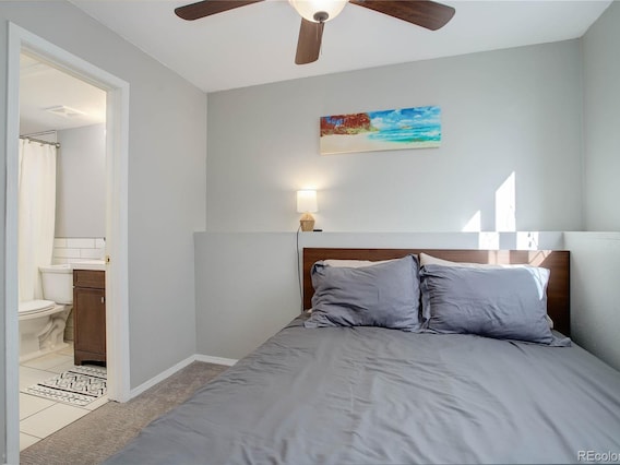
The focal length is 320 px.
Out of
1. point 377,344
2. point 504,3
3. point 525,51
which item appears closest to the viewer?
point 377,344

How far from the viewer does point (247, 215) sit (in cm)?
307

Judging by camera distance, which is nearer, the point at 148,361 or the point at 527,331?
the point at 527,331

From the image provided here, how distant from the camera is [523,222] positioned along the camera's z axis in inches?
96.9

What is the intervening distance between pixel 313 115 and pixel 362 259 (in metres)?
1.35

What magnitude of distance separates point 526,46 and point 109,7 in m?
2.86

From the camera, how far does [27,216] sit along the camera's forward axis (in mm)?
3330

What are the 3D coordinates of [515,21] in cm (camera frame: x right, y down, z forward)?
(133, -137, 215)

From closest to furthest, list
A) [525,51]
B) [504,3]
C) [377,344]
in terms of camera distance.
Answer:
1. [377,344]
2. [504,3]
3. [525,51]

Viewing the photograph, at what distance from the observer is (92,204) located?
3.53 metres

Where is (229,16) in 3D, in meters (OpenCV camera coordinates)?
(-0.51, -1.36, 2.02)

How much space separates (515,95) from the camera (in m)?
2.47

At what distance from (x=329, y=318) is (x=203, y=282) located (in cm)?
150

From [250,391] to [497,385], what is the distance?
90 centimetres

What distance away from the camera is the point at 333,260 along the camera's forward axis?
2.50 m

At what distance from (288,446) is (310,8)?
1.60 metres

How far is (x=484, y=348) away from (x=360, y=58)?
7.29 feet

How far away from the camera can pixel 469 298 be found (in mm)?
1861

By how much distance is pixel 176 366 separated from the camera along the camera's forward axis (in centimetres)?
274

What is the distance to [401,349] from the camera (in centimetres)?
158

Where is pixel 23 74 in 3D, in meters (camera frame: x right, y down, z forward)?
(-2.30, -1.27, 2.51)

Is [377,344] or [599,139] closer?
[377,344]

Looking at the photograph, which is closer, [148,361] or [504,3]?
[504,3]
